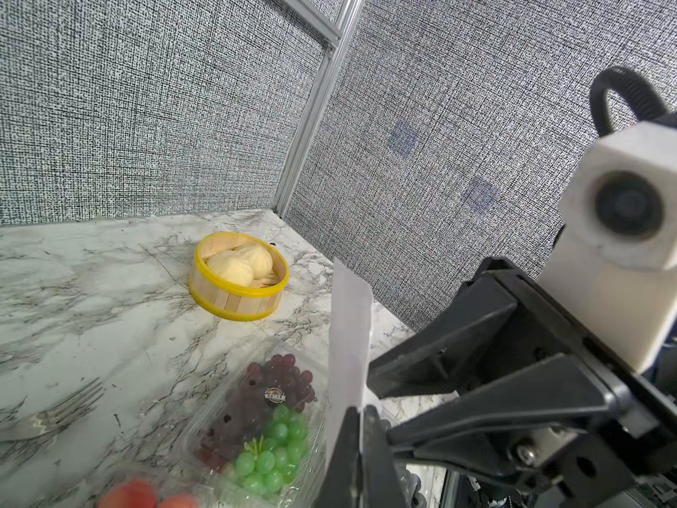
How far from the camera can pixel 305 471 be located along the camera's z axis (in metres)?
0.065

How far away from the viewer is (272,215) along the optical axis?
81.7 cm

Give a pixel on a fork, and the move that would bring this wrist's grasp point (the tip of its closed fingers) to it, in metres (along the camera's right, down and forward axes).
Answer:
(26,422), offset (-0.294, 0.094, 0.183)

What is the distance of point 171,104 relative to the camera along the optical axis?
0.524 m

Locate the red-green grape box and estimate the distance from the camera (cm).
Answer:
(260, 422), 30.1 cm

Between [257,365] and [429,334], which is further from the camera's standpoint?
[257,365]

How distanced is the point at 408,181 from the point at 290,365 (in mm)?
512

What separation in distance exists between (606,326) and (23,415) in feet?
1.485

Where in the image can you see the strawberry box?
[136, 494]

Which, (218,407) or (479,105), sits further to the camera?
(479,105)

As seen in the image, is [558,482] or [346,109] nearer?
[558,482]

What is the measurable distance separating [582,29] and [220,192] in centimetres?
80.1

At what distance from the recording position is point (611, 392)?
8.9cm

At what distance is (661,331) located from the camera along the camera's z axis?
0.306 ft

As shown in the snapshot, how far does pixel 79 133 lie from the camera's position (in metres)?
0.450

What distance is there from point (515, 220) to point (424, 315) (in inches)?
12.34

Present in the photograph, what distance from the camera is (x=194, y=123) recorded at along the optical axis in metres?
0.575

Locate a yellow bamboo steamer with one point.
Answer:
(242, 275)

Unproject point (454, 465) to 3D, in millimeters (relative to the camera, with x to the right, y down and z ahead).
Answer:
(48, 81, 112)

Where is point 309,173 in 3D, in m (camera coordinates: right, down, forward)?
(-0.081, -0.219, 0.843)

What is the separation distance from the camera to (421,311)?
2.489ft
